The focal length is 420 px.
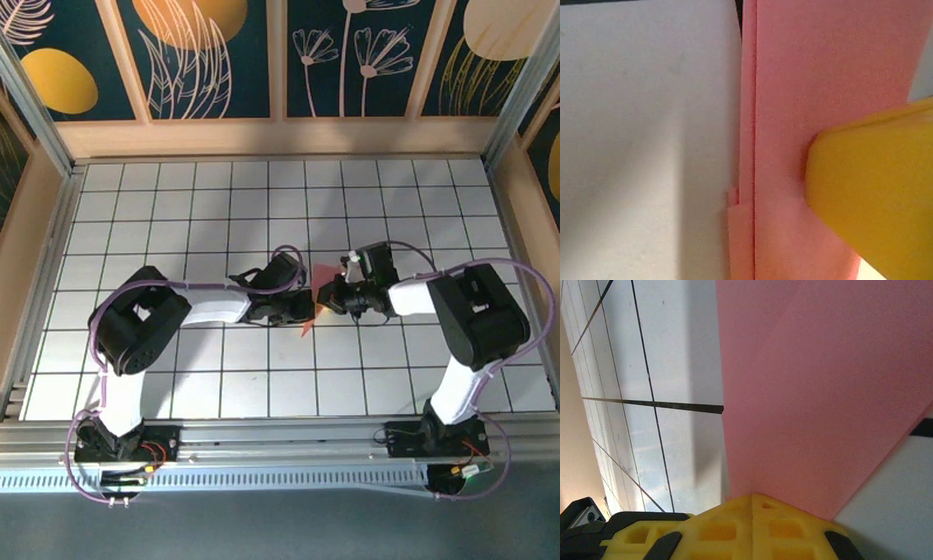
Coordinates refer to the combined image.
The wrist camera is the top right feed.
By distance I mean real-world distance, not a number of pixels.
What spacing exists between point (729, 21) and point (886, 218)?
0.150 ft

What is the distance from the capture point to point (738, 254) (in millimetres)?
83

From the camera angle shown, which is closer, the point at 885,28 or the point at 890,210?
the point at 890,210

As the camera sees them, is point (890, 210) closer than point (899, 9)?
Yes

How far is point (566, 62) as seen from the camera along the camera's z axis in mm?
68

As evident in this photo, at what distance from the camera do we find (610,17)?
0.071 meters

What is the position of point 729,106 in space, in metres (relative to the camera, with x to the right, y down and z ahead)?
(-0.003, -0.006, 0.082)

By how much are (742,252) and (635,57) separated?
4.2 centimetres

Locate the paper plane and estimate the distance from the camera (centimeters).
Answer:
(844,70), 9.2 centimeters

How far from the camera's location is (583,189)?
0.071 meters

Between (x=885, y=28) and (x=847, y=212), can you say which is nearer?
(x=847, y=212)

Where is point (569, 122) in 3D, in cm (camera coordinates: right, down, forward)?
(-2.8, -0.3, 6.9)

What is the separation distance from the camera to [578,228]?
70mm

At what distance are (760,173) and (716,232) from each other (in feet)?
0.048

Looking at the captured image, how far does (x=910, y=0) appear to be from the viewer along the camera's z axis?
0.101 meters

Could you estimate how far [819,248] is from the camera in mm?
92

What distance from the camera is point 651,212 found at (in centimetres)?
7.6

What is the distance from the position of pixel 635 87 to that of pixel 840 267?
0.061 metres
